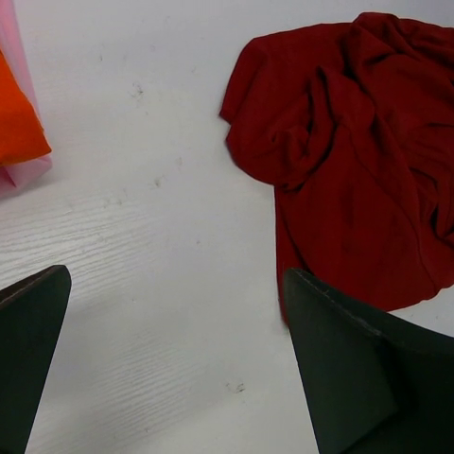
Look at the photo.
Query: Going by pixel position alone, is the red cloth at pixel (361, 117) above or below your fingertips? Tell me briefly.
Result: The red cloth at pixel (361, 117) appears above the fingertips in the image.
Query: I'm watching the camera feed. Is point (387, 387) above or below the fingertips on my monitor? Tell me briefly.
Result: Point (387, 387) appears below the fingertips in the 2D image.
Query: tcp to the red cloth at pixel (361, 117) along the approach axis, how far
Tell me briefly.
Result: Around 23.0 centimeters forward.
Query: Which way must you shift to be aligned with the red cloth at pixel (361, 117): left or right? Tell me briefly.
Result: The red cloth at pixel (361, 117)? right.
